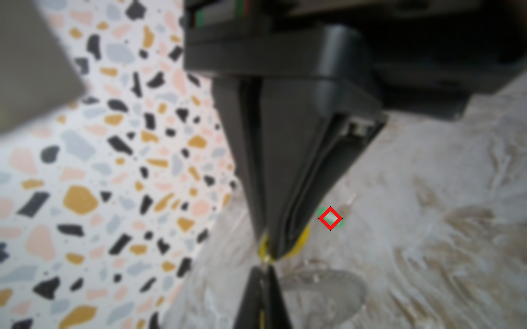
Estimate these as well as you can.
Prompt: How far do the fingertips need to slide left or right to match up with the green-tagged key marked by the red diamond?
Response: Right by 13.5 cm

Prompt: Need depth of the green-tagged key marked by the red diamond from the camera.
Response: 33.9 cm

